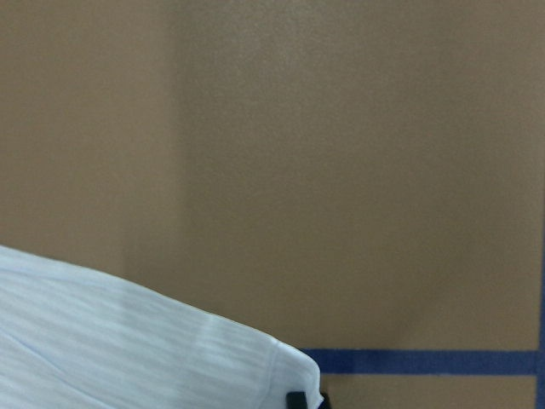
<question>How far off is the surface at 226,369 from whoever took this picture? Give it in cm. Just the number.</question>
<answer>15.4</answer>
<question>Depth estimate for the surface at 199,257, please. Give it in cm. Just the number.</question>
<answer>15.7</answer>
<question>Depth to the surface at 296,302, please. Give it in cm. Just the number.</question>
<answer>15.6</answer>
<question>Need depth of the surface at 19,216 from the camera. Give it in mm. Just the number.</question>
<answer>157</answer>
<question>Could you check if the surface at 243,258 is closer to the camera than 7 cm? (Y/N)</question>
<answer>N</answer>
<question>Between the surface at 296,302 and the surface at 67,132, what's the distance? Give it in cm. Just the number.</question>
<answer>11.3</answer>
